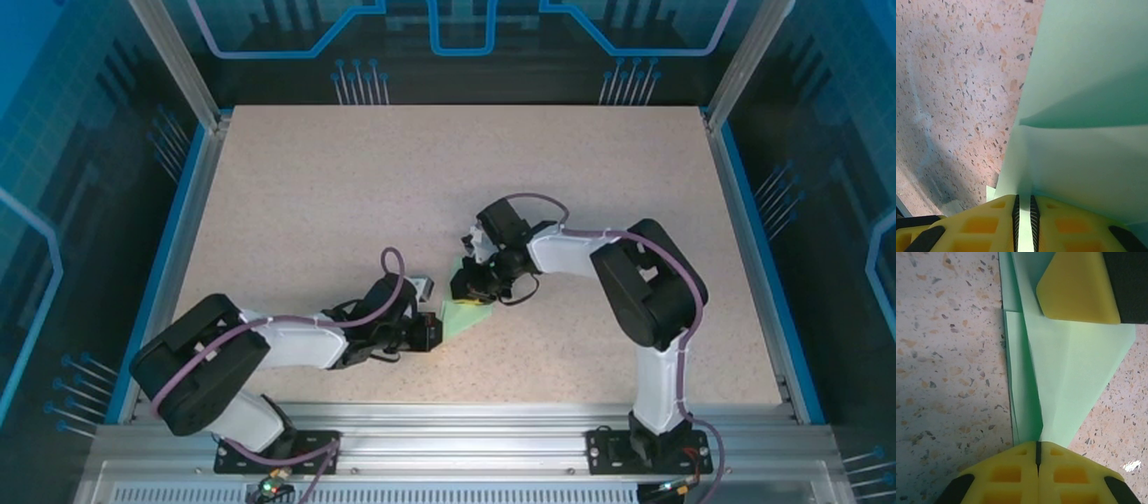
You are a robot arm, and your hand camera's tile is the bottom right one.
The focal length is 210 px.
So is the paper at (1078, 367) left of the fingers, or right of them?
Right
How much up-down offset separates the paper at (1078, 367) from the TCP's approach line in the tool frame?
Up: 2.7 centimeters
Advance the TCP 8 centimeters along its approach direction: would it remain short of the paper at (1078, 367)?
Nope
